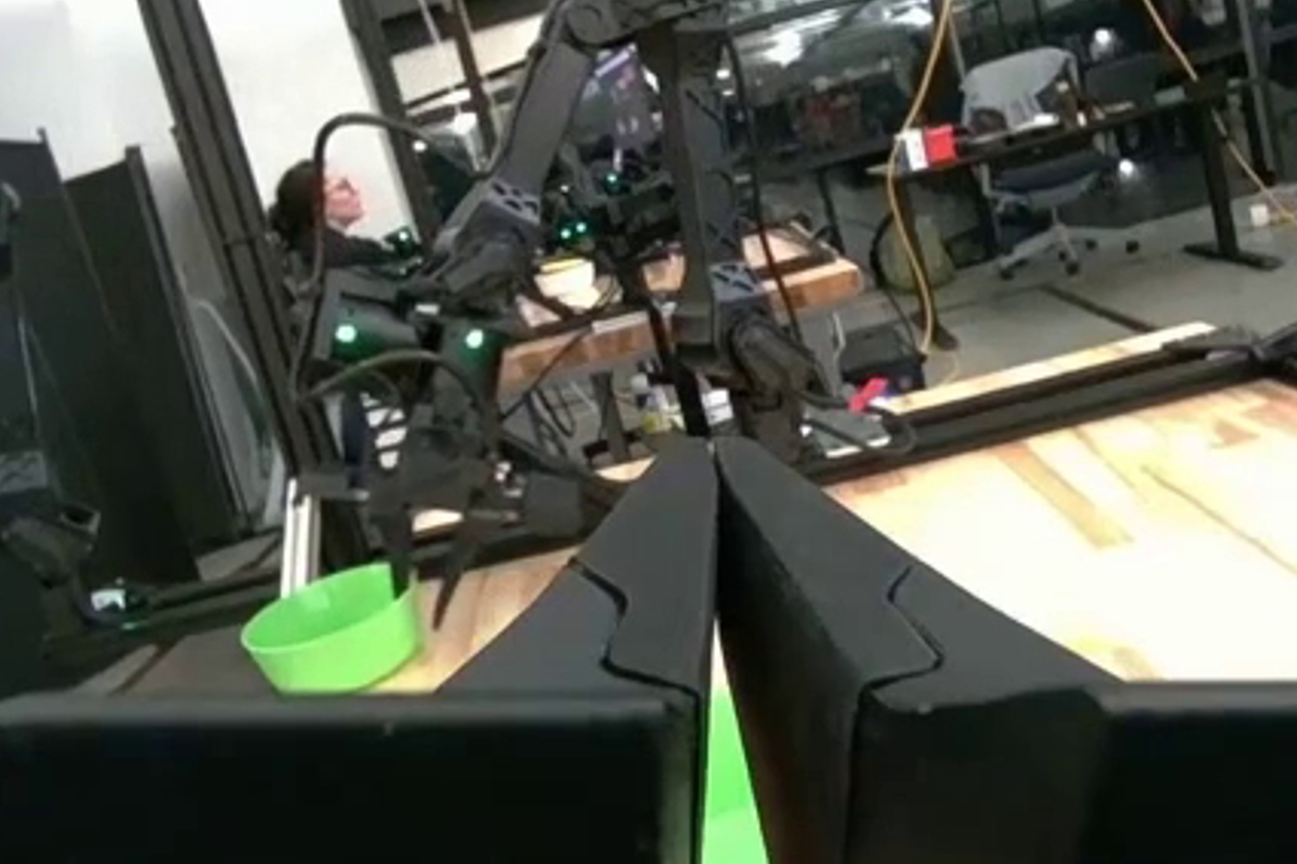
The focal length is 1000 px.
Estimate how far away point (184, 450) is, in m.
3.48
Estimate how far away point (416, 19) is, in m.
3.55
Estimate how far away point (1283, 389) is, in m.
0.69
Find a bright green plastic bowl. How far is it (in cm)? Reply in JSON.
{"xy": [337, 633], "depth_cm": 60.9}
